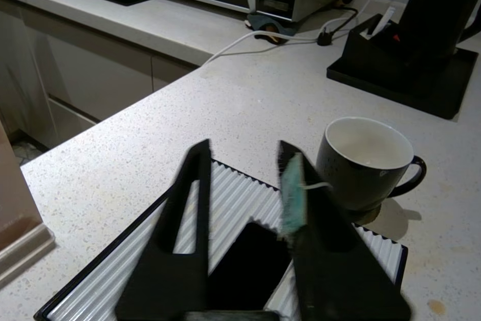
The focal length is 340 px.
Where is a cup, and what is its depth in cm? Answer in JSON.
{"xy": [344, 165], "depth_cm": 32.8}
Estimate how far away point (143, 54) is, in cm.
87.9
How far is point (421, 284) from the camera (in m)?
0.34
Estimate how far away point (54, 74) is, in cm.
120.3
